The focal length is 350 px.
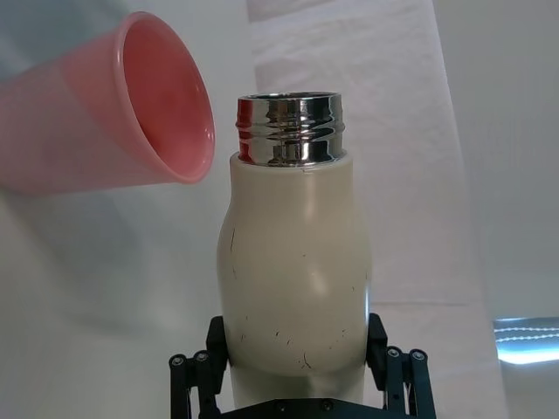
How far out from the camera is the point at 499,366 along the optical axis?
51.0 centimetres

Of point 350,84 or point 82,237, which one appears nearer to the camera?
point 82,237

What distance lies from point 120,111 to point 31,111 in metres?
0.04

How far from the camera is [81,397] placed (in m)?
0.17

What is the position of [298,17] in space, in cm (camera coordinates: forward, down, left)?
(62.3, -36.0, -2.9)

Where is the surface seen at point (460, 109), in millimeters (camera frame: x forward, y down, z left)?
(776, -240, -404)

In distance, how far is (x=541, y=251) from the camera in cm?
70.4

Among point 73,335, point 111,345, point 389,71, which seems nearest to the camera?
point 73,335

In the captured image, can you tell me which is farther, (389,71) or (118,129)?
(389,71)

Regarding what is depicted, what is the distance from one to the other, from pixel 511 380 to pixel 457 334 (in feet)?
0.98

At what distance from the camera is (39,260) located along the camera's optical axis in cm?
16.0

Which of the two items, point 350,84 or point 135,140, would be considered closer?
point 135,140

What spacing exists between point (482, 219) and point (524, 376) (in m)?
0.32

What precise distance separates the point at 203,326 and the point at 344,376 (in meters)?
0.17

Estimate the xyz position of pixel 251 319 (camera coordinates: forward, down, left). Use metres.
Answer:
(0.140, 0.042, 0.012)

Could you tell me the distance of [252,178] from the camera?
123 mm

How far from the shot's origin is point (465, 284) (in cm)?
52.2

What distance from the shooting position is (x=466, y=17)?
78.0 cm

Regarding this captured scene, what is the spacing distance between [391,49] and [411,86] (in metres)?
0.08

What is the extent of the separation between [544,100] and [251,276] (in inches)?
33.16

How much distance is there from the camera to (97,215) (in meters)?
0.20

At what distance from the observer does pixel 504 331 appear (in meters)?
0.69

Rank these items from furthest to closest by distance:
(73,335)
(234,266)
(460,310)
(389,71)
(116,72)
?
(389,71), (460,310), (73,335), (234,266), (116,72)
